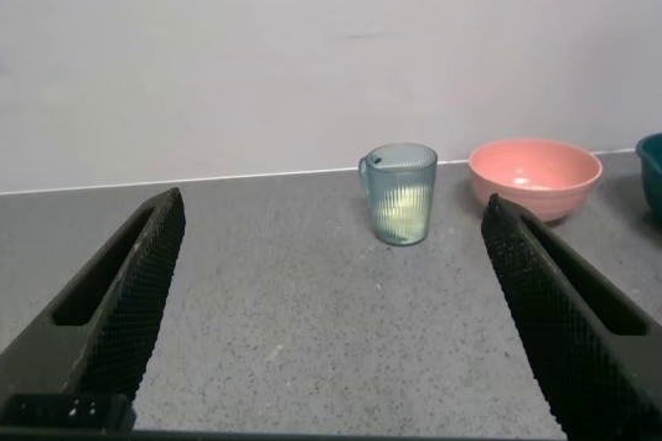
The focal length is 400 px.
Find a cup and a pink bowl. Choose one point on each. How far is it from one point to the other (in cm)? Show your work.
Cup: pixel (392, 171), depth ≈ 45.1 cm
Pink bowl: pixel (541, 172), depth ≈ 54.0 cm
Difference across the image ≈ 22.4 cm
Depth difference = 54.0 - 45.1 = 8.9 cm
Distance = √(difference across the image² + depth difference²) = √(22.4² + 8.9²) = 24.1 cm
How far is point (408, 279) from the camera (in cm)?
45.9
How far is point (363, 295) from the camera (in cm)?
44.8
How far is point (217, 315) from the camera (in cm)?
45.3
